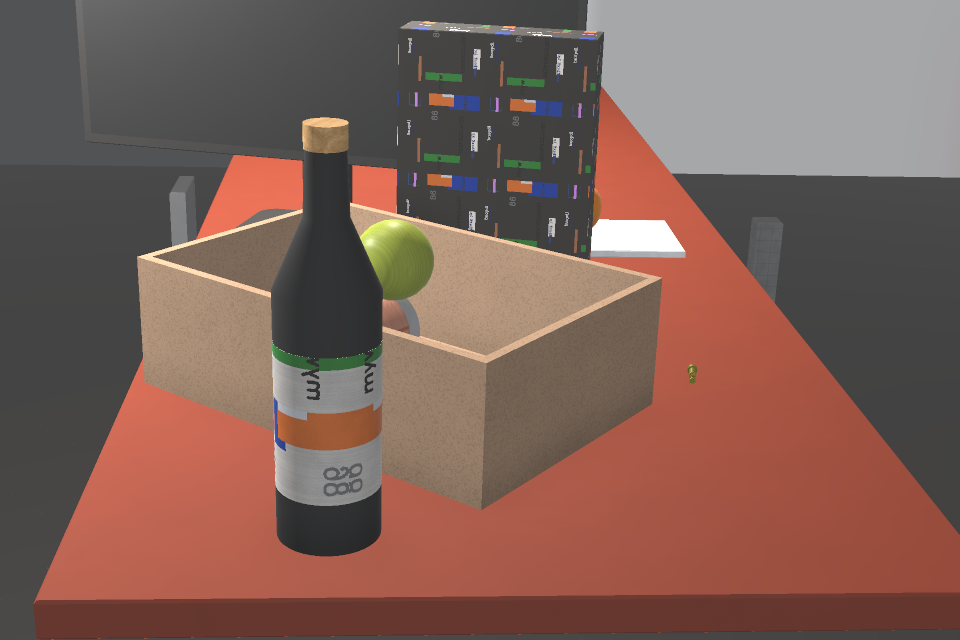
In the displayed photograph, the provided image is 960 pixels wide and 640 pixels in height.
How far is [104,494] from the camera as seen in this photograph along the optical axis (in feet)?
3.39

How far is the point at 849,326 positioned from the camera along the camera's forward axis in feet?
13.77

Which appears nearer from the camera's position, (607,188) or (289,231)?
(289,231)

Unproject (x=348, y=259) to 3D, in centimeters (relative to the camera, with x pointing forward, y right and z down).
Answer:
(90.0, -8.7, -4.0)

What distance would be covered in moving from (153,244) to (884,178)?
3.20m

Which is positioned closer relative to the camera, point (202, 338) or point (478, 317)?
point (202, 338)

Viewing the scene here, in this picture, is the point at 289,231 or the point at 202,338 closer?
the point at 202,338

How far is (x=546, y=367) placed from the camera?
1.06 m

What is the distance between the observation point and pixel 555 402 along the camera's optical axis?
42.58 inches

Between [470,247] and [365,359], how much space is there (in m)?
0.39

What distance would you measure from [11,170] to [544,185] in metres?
4.82

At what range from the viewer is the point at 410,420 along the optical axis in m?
1.05

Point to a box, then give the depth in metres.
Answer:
[500, 131], 1.308 metres

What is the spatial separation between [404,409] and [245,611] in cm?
21.4

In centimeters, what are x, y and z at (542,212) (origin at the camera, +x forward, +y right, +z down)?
(132.7, 6.1, -10.5)

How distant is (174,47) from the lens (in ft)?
5.32

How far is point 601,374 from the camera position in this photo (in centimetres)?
113.4

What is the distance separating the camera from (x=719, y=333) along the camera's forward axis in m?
1.40
